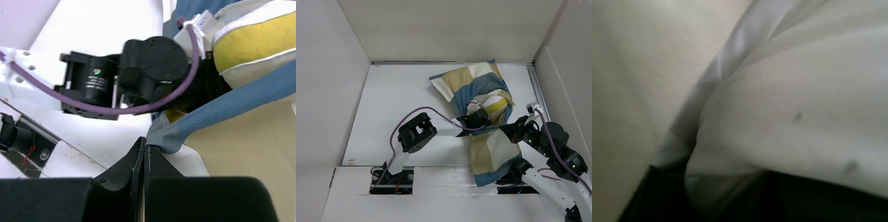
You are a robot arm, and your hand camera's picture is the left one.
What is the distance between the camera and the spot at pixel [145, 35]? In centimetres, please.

56 cm.

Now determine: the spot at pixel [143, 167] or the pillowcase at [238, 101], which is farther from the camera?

The pillowcase at [238, 101].

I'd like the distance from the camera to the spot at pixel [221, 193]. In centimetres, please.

3 cm.

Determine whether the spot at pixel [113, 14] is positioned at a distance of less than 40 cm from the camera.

No.

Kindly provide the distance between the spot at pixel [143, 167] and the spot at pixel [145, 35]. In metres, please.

0.52 m.

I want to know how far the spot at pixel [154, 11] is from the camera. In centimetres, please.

58 cm.

